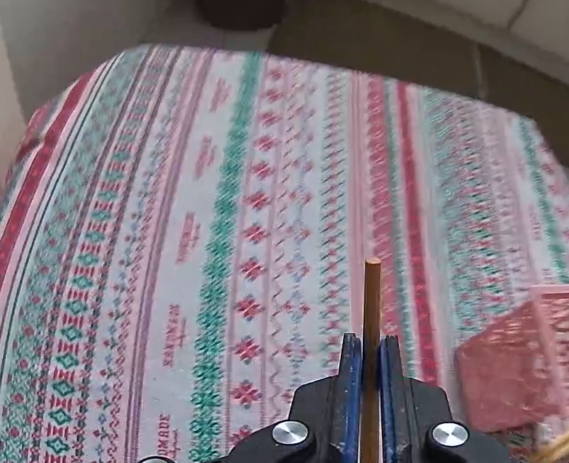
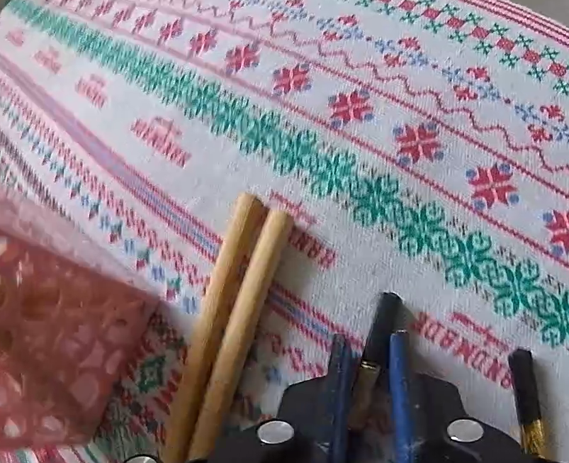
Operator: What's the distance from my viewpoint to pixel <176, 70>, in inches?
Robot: 7.4 in
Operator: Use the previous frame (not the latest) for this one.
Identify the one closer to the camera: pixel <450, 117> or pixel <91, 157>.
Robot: pixel <91, 157>
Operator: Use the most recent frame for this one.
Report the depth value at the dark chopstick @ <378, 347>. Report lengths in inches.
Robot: 4.7 in
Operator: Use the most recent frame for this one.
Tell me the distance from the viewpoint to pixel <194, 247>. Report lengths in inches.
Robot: 6.0 in
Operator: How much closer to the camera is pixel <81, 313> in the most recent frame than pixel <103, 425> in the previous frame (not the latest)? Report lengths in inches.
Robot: 4.3 in
